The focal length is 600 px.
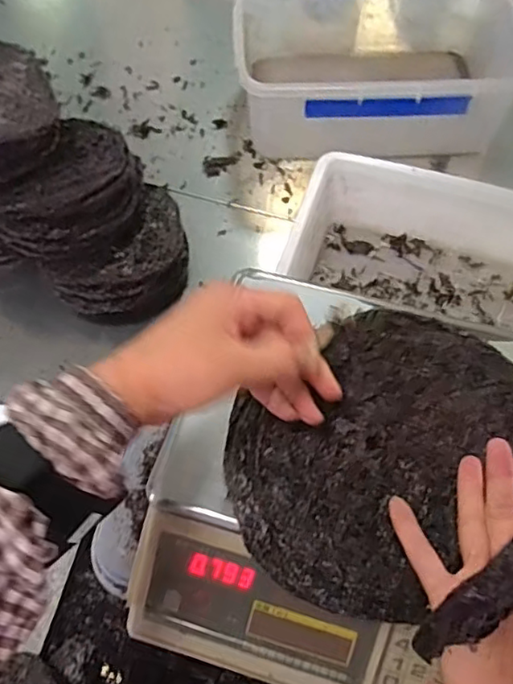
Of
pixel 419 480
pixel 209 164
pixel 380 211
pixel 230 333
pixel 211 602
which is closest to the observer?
pixel 230 333

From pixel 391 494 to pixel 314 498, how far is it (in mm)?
52

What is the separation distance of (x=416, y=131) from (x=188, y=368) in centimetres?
77.7

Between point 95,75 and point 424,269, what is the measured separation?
26.38 inches

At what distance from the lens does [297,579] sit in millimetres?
368

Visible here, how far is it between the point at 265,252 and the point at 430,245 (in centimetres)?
24.1

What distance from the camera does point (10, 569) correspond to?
28.0 cm

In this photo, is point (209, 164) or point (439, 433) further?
point (209, 164)

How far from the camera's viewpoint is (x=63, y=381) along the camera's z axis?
32.2cm

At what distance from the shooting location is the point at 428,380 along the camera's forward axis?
416 mm

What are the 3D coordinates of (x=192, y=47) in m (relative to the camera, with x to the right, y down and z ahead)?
(-0.115, -0.525, 1.148)

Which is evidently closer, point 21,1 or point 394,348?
point 394,348

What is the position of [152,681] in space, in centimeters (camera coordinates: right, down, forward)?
(-10.9, 35.5, 59.6)

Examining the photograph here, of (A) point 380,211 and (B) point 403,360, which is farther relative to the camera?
(A) point 380,211

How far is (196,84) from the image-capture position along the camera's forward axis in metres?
1.09

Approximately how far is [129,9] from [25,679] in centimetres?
113.6

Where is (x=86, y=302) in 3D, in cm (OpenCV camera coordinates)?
(-22.4, -4.9, 80.4)

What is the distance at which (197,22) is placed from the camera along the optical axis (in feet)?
3.85

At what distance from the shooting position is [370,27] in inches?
44.35

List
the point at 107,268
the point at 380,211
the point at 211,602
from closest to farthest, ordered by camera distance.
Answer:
the point at 211,602 → the point at 107,268 → the point at 380,211

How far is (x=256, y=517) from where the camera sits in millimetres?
383

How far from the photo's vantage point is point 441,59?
1131 millimetres

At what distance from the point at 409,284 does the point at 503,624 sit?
0.59 metres
